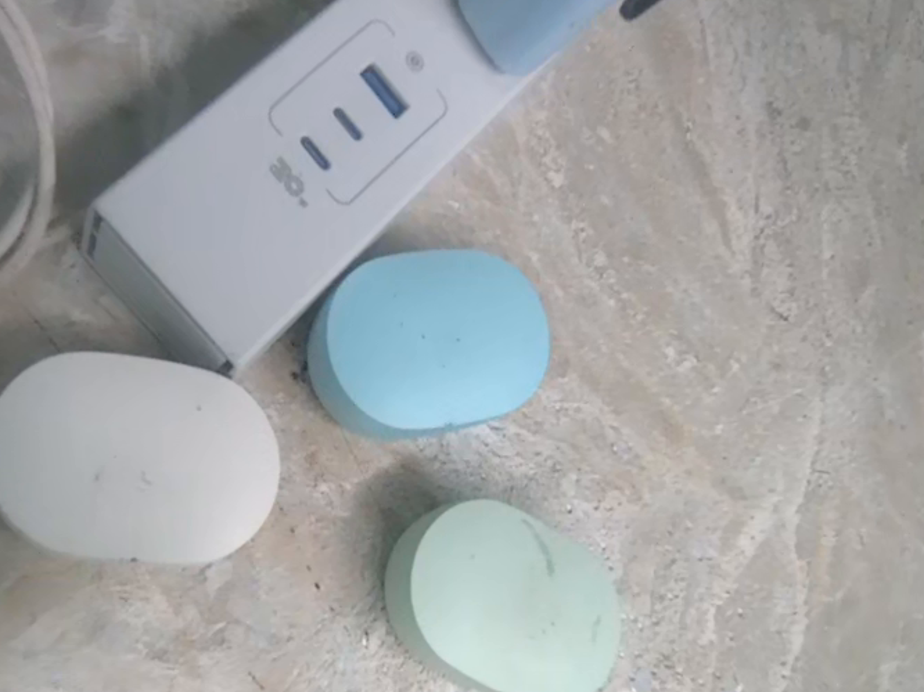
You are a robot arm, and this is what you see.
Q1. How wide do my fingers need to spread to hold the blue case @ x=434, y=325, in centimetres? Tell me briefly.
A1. Measured across, the blue case @ x=434, y=325 comes to 4.0 centimetres.

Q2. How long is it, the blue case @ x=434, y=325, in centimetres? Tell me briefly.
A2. From one end to the other, the blue case @ x=434, y=325 is roughly 6.1 centimetres.

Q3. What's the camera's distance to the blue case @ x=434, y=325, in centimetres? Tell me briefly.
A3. From where the picture was taken, the blue case @ x=434, y=325 is about 22.0 centimetres away.

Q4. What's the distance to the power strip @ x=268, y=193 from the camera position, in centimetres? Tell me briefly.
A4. The power strip @ x=268, y=193 has a depth from the camera of 20.2 centimetres.

